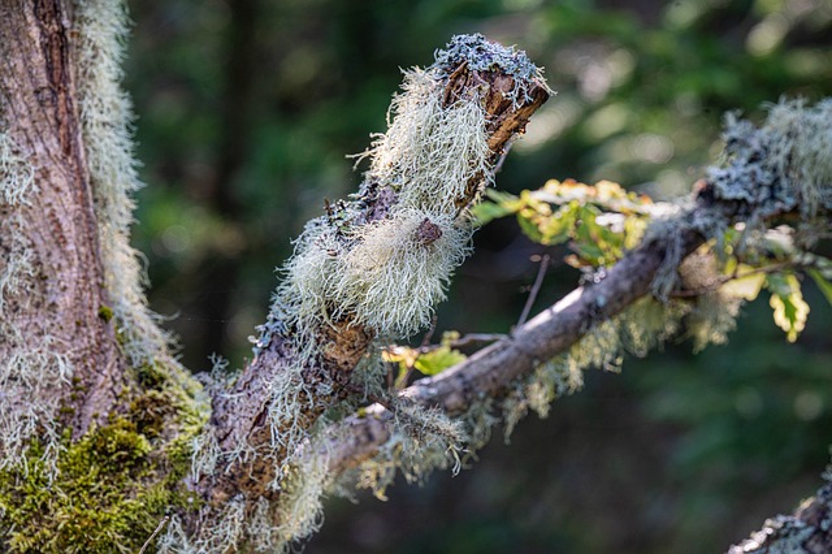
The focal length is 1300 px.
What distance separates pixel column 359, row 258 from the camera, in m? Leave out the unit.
0.690

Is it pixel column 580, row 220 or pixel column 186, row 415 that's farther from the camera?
pixel column 580, row 220

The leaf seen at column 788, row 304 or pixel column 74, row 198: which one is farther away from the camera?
leaf seen at column 788, row 304

